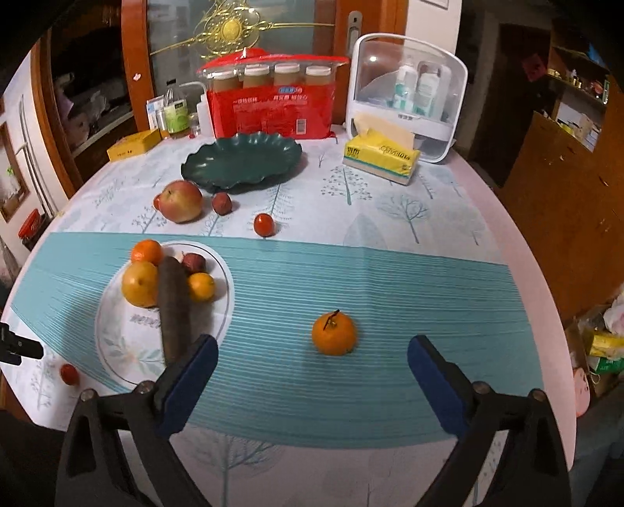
Estimate depth: the dark banana at (173,307). [millimeters] Roughly is fine. Digits only. Answer: 191
Find the distance between the yellow box at (132,144) and the camera. [millimeters] Roughly is fine. Digits only. Answer: 495
Is the empty dark green dish at (242,162) at less than 700 mm from the camera? Answer: Yes.
As seen in the photo, which lies farther from the camera: the apple at (181,201) or the spot at pixel (309,185)? Answer: spot at pixel (309,185)
What's the as-the-crow-flies distance from the apple at (181,201) to the empty dark green dish at (242,162)? [millimeters] Roughly is fine. Digits only. Answer: 195
Determine whether the yellow tissue pack at (380,155) is positioned at a distance of less than 300 mm from the camera. Answer: No.
What's the depth to the white patterned plate at (120,351)? [millimeters] Roughly is fine. Digits only. Answer: 194
I want to know how far the loose orange at (334,334) is from the camera. [millimeters] Roughly is fine. Digits only. Answer: 196
